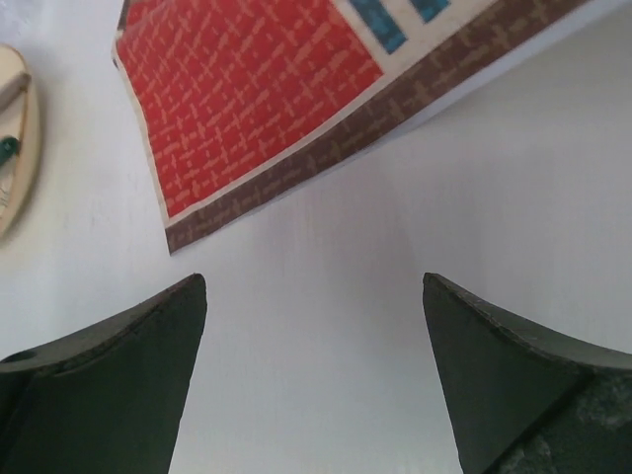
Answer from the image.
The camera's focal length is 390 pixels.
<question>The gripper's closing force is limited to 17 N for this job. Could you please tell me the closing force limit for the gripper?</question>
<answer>The gripper's closing force is limited to 17 N.</answer>
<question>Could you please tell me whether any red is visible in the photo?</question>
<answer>Yes, there is a red area visible in the photo.</answer>
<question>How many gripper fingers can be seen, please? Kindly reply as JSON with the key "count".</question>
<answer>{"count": 2}</answer>
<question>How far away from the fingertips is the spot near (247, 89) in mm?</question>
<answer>134</answer>
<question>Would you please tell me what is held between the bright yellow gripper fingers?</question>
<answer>The fingers are black, and they hold nothing.</answer>
